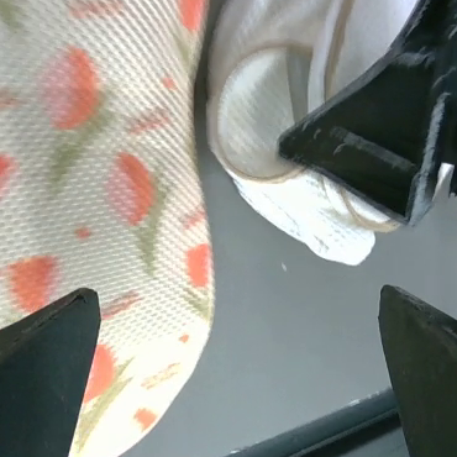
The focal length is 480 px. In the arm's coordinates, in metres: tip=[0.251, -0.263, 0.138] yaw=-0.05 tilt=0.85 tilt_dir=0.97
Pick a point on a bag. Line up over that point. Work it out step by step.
Bag: pixel (263, 126)
Where the gripper would land: (154, 255)
Offset right in the picture ≈ 0.060 m
Offset up in the picture ≈ 0.056 m
Picture right, in the arm's axes = (cos(yaw), sin(yaw)) = (cos(-0.05), sin(-0.05)) = (0.999, -0.050)
Picture up, in the arm's axes = (-sin(yaw), cos(yaw)) = (0.050, 0.999)
Move = offset right × picture right + offset up × picture up = 0.060 × (0.999, -0.050) + 0.056 × (0.050, 0.999) = (0.063, 0.053) m
Goal = tip + move = (0.251, -0.263) + (0.063, 0.053) = (0.314, -0.210) m
Distance to move = √(0.063² + 0.053²) = 0.082 m
Lined up before moving (within 0.02 m)? 0.082 ≥ 0.02, so no
